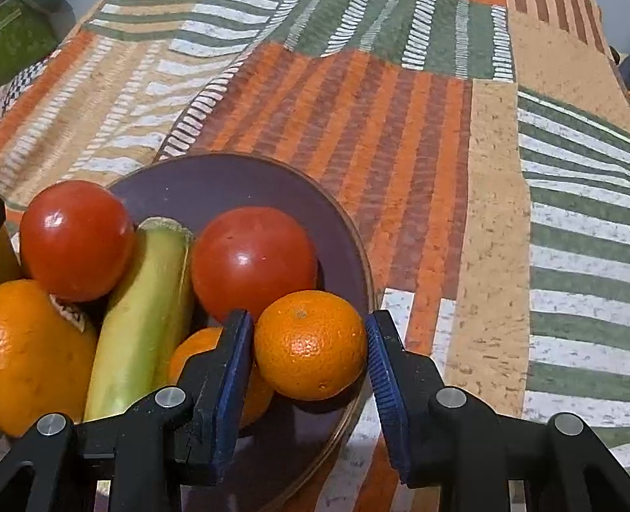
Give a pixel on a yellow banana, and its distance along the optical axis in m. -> I don't see any yellow banana in this image.
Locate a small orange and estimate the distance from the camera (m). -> 310,342, 0.116 m
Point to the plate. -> 254,187
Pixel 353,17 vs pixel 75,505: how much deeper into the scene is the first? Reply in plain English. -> With pixel 75,505 set to zero depth, pixel 353,17 sits at 0.240 m.
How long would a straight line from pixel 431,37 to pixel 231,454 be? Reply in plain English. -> In the real scene, pixel 431,37 and pixel 231,454 are separated by 0.316 m, point to point.
